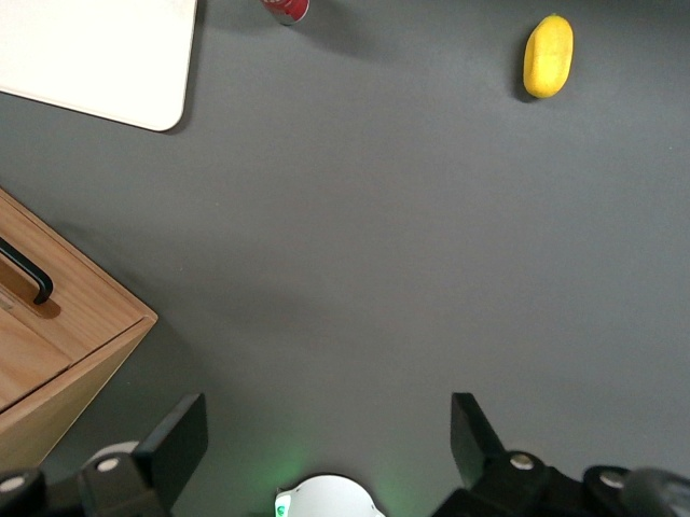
(1) What is the distance between the camera and the point at (216, 418)?
A: 36.4 centimetres B: 64.9 centimetres C: 20.3 centimetres D: 11.4 centimetres
Solution: B
(2) What is the distance between the camera and the point at (635, 405)?
A: 60.9 centimetres B: 15.0 centimetres C: 30.2 centimetres D: 122.6 centimetres
Solution: A
(3) What is the distance between the camera and the point at (96, 182)?
A: 56.4 centimetres B: 25.6 centimetres
Solution: A
(4) What is the distance between the camera and the point at (663, 397)?
A: 91.4 centimetres B: 60.3 centimetres C: 138.4 centimetres
Solution: B
(5) What is the distance between the camera and the point at (412, 181)?
A: 54.2 centimetres B: 98.7 centimetres C: 29.8 centimetres D: 179.7 centimetres
Solution: A
(6) What is the distance between the camera and the point at (423, 145)?
A: 13.3 centimetres B: 53.0 centimetres C: 6.6 centimetres D: 26.5 centimetres
Solution: B
